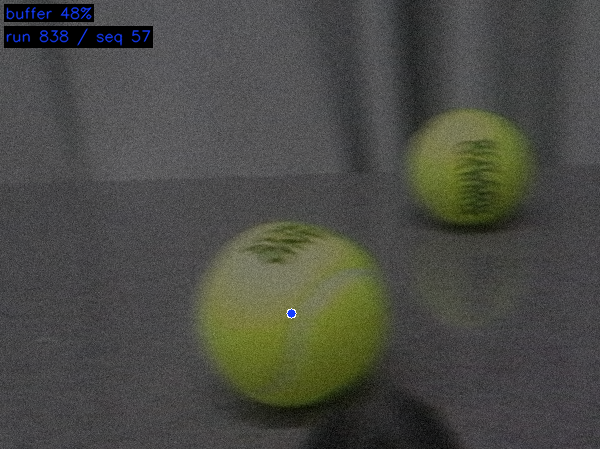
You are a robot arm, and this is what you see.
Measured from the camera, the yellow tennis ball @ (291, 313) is 0.30 metres away.
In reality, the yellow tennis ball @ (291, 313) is 0.07 metres wide.
